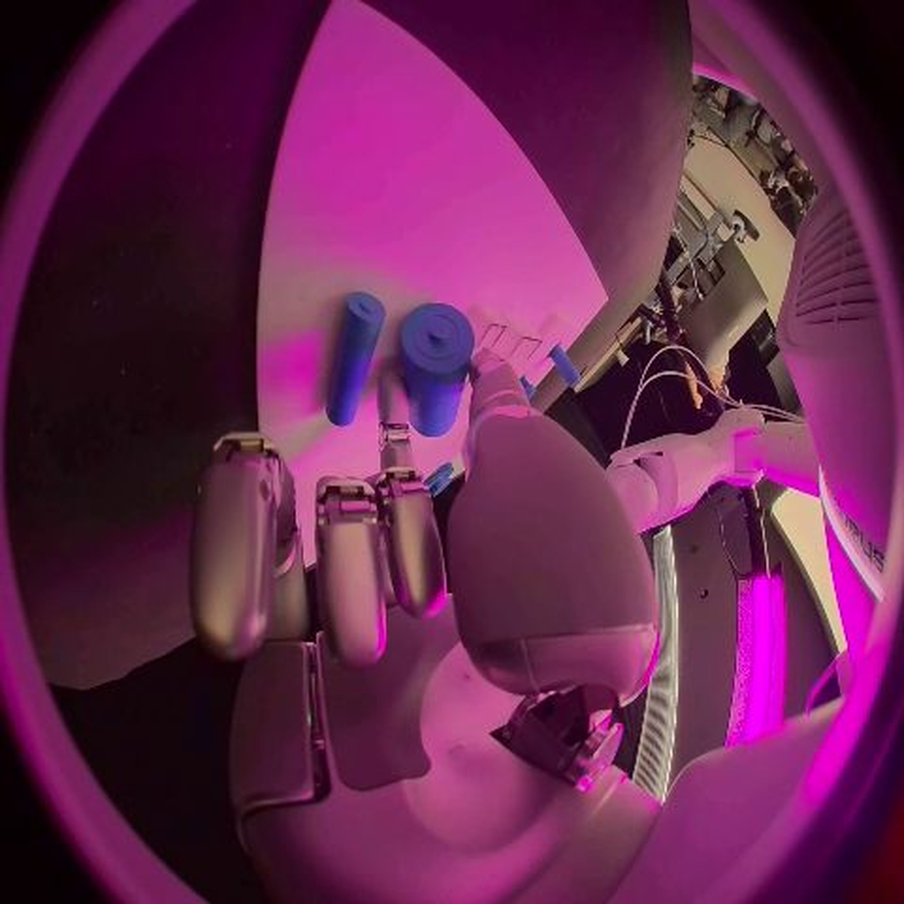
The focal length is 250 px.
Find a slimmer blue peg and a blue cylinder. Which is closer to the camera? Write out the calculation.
Slimmer blue peg: at (353, 353), depth: about 8.3 cm
Blue cylinder: at (435, 364), depth: about 10.7 cm
Depths: 8.3 < 10.7
Closer: slimmer blue peg
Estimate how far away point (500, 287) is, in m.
0.132
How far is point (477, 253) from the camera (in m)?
0.103
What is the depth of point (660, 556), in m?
2.279
